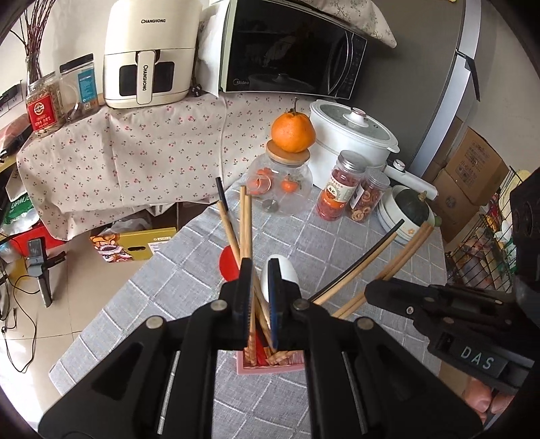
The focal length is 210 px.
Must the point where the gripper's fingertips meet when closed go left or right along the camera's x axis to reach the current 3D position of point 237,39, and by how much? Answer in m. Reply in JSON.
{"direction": "left", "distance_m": 0.049}

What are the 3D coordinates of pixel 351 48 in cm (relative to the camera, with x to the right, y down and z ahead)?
(26.6, -48.6, 42.4)

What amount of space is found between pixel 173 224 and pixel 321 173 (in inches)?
17.69

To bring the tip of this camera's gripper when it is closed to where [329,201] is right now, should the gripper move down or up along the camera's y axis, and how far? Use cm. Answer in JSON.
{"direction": "up", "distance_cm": 5.7}

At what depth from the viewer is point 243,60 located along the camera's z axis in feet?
1.19

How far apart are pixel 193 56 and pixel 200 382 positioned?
579 mm

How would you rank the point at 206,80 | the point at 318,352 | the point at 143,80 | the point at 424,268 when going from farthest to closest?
the point at 206,80 > the point at 424,268 > the point at 143,80 > the point at 318,352

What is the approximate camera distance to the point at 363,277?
346 millimetres

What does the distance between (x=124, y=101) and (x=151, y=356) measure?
50.1cm

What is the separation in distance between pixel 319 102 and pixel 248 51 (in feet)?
0.74

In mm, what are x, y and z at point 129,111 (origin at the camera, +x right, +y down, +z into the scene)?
(-302, -232, 366)

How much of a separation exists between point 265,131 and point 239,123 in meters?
0.09

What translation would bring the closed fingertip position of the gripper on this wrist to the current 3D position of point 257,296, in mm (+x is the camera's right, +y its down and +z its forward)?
(-3, 37, 37)

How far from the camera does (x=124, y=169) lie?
1.403 ft

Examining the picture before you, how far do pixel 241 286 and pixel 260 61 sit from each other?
477mm

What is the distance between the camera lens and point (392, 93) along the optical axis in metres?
0.57

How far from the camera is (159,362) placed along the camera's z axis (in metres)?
0.05

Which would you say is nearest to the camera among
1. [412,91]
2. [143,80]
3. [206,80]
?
[143,80]

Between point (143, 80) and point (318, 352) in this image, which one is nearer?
point (318, 352)

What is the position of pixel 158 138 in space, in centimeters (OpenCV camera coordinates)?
(-25.1, -18.2, 44.4)

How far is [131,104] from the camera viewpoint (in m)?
0.36

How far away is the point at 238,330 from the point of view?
6.9cm

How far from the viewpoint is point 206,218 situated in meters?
0.38

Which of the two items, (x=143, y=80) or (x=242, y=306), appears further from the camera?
(x=143, y=80)

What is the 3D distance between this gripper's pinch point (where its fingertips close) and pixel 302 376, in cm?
22.2

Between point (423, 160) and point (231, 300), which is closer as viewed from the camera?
point (231, 300)

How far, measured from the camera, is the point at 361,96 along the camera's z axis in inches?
26.98
